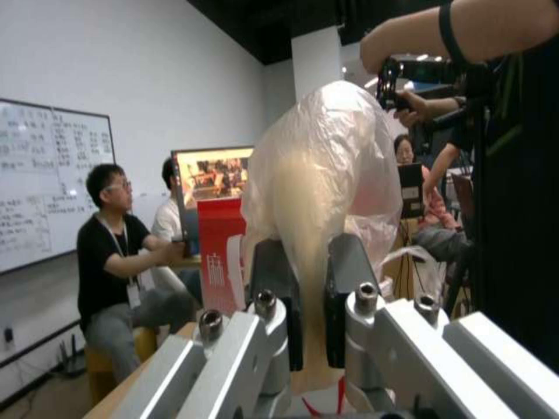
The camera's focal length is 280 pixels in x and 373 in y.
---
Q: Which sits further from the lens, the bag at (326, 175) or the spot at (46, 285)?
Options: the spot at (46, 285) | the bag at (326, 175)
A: the spot at (46, 285)
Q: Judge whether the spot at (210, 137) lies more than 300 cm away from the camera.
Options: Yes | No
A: Yes
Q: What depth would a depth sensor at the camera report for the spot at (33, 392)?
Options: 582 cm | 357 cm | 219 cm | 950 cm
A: 219 cm
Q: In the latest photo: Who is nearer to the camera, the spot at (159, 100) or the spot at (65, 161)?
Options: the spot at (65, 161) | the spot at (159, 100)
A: the spot at (65, 161)
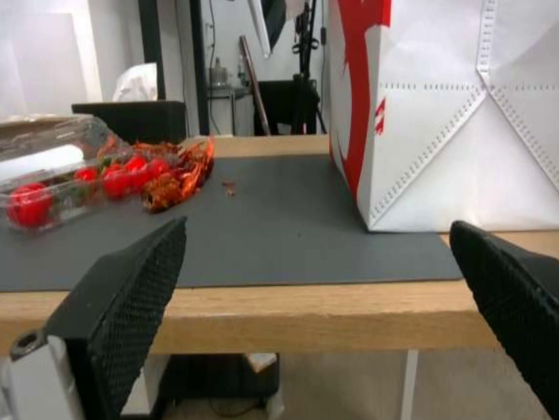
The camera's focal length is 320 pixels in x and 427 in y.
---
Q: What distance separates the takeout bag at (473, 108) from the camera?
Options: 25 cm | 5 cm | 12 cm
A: 25 cm
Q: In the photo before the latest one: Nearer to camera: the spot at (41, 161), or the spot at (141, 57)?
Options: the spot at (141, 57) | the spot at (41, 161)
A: the spot at (41, 161)
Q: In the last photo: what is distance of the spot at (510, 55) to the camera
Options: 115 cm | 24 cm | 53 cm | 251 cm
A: 24 cm
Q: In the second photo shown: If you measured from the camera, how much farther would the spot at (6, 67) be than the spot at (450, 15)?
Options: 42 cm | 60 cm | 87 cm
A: 60 cm
